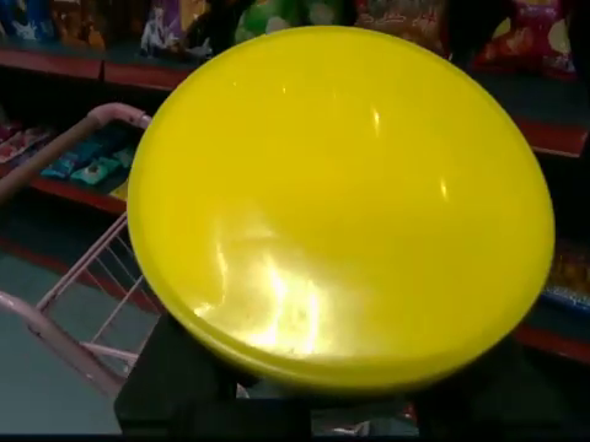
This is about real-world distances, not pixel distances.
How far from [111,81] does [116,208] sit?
1.412ft

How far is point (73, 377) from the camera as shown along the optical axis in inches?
53.91

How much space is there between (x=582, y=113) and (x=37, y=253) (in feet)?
6.38

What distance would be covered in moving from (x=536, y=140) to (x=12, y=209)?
2.17m

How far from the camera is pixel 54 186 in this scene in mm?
1267

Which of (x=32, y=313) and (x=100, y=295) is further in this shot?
(x=100, y=295)

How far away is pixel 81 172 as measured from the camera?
124.1cm

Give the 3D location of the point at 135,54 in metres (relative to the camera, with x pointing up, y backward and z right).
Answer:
(0.361, -0.860, -0.346)

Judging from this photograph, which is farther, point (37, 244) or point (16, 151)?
point (37, 244)

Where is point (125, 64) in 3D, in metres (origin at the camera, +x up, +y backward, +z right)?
(0.327, -0.828, -0.354)

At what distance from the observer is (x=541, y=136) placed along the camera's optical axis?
1.906ft

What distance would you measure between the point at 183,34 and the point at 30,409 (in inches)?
52.49

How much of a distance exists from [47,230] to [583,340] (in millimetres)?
1992

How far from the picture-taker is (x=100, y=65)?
85.2cm

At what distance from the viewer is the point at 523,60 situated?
2.214ft

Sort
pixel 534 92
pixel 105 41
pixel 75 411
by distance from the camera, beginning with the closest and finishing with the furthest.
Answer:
pixel 534 92, pixel 105 41, pixel 75 411

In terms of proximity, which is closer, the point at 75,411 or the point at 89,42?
the point at 89,42

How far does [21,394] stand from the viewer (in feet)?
4.42

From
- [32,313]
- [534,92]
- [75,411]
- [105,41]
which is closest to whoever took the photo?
[32,313]

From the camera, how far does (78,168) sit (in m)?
1.26

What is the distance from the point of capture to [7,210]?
1.90 meters

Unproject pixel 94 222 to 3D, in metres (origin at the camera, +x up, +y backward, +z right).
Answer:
(-0.010, -1.799, -0.922)

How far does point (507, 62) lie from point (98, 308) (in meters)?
1.59
